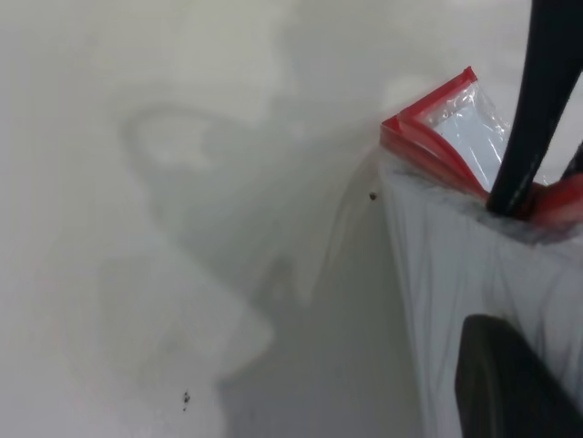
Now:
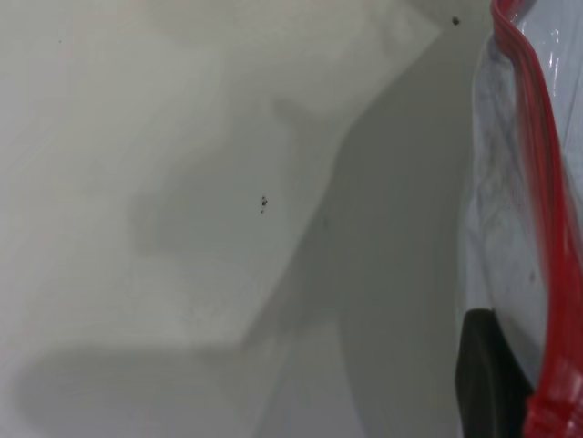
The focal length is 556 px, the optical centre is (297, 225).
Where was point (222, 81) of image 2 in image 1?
[147, 272]
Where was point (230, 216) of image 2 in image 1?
[150, 418]
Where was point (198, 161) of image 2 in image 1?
[118, 358]
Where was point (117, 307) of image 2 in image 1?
out of view
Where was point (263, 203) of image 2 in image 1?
[186, 400]
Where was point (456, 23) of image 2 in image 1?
[374, 198]
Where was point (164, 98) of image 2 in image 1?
[86, 294]
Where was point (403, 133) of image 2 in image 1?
[328, 312]
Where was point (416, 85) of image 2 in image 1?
[339, 262]
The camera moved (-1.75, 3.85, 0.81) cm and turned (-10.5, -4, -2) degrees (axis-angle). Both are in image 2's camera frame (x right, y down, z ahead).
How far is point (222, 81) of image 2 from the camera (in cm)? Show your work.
Match in image 1: (147, 272)
Lens distortion: small
Corrected for the turn = (147, 272) rotated by (10.5, 4, 2) degrees = (188, 165)
Shift in y = 165 - 81 = 84 px
Pixels from centre = 165 - 225 = -60 px
Depth = (focal length * move down - pixels from centre * move ahead) / shift = (556 * 3.85 - (-60) * 0.81) / 84 = (2140.6 - (-48.6)) / 84 = 2189.2 / 84 = 26.1 cm
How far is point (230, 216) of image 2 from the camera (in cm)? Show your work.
Match in image 1: (150, 418)
Lens distortion: small
Corrected for the turn = (150, 418) rotated by (10.5, 4, 2) degrees = (192, 303)
Shift in y = 303 - 216 = 87 px
Pixels from centre = 303 - 225 = 78 px
Depth = (focal length * move down - pixels from centre * move ahead) / shift = (556 * 3.85 - 78 * 0.81) / 87 = (2140.6 - 63.18) / 87 = 2077.42 / 87 = 23.9 cm
